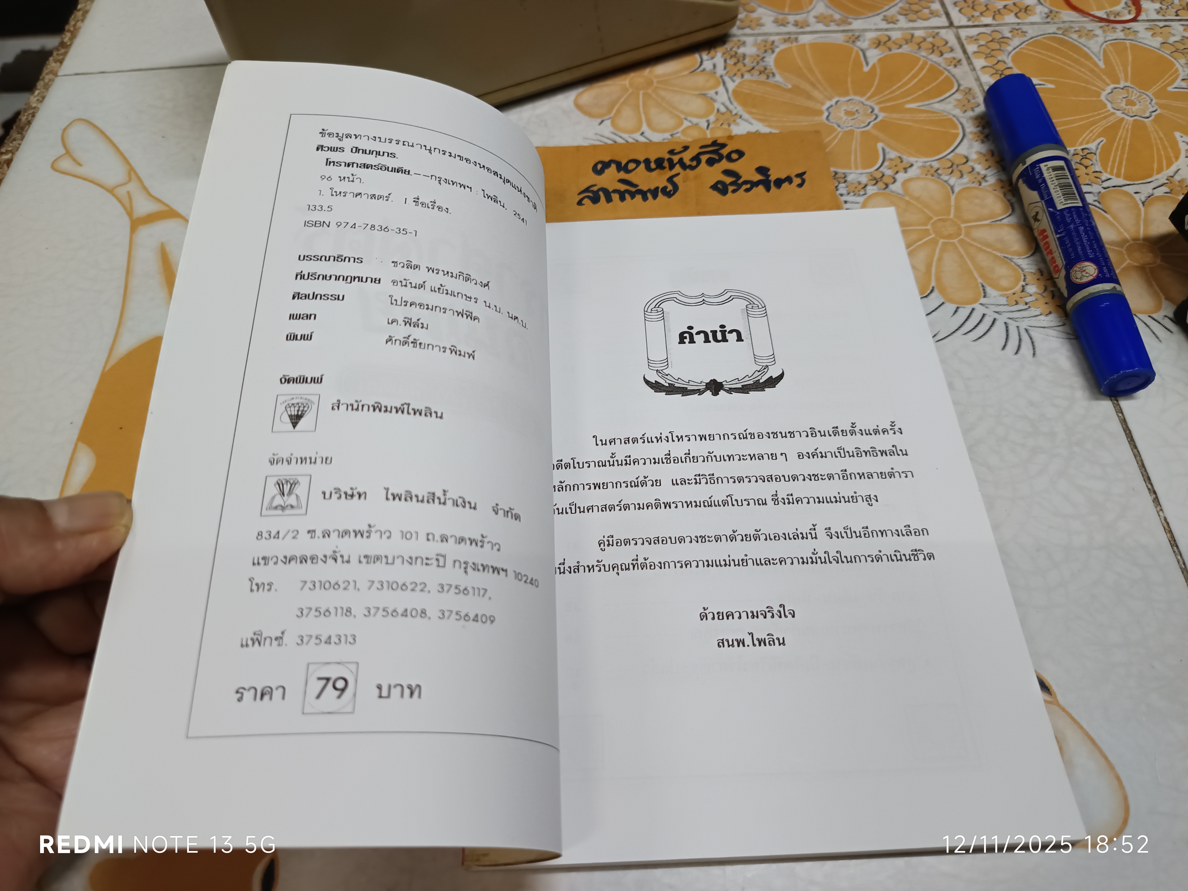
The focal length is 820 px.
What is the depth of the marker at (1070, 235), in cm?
29.2
